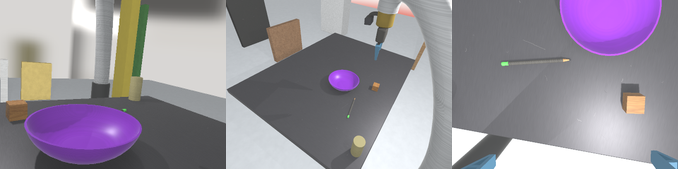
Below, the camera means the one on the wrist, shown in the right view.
Question: i need the depth for the block located at (633, 103)
I need it in centimeters.
Answer: 36.8

Question: Is the bowl located at (610, 7) nearer than 90 cm to the camera or not? Answer yes or no.
Answer: Yes

Question: distance camera the pen located at (534, 62)
I need it in centimeters.
Answer: 39.5

Question: Please report the distance between the lens and the surface at (581, 26). I need it in centimeters.
Answer: 37.4

Question: How much distance lies between the bowl located at (610, 7) and the pen located at (534, 62), point to point? I need it in centimeters.
Answer: 18.9

Question: From this vantage point, how far off is the surface at (640, 152)? I need it in centimeters.
Answer: 41.9

